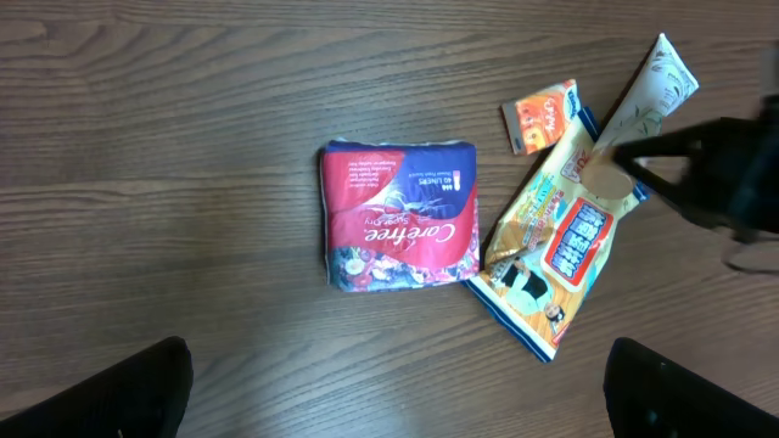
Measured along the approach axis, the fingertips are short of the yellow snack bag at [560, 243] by 27.0cm.
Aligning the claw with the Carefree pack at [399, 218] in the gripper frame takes 0.8cm right and 6.7cm down.
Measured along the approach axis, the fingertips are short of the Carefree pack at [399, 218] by 21.6cm.
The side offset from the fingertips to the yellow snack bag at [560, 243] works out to 16.8cm right.
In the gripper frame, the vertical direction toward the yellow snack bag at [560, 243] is down.
